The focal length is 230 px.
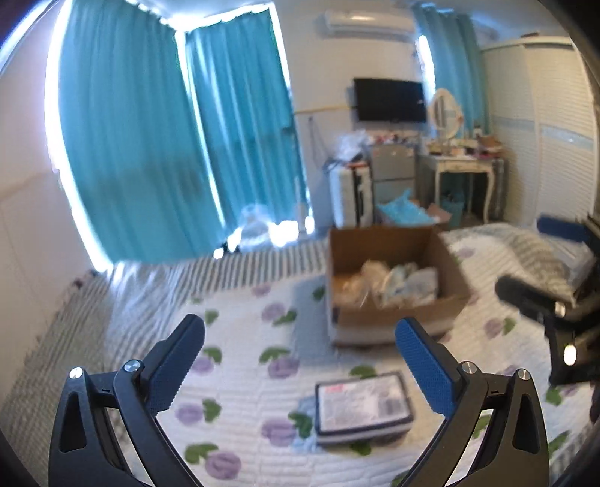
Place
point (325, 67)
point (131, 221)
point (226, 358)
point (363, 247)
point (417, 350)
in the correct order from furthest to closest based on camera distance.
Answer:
point (325, 67), point (131, 221), point (363, 247), point (226, 358), point (417, 350)

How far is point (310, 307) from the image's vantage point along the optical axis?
39.6cm

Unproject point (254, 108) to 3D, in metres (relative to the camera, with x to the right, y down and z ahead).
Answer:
(-0.380, -1.286, 1.749)

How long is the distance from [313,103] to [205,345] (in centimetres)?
200.7

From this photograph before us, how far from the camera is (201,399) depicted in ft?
0.849

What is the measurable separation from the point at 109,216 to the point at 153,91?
97.8cm

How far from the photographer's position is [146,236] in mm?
1105

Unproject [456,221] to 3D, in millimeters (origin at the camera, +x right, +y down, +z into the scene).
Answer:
(1451, -279, 1741)

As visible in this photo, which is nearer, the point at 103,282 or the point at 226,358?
the point at 226,358

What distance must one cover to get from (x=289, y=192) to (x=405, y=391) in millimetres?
2100

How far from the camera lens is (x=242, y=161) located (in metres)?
2.002

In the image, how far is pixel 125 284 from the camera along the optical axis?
20.69 inches

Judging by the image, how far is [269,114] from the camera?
1806 mm

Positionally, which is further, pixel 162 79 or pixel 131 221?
pixel 162 79

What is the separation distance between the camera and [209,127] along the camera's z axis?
1798mm

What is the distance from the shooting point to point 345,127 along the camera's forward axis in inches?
70.50

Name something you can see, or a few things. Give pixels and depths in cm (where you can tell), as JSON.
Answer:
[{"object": "open cardboard box", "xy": [390, 322], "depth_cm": 26.6}, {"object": "white wardrobe", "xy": [555, 131]}]

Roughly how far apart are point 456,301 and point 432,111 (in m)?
2.165
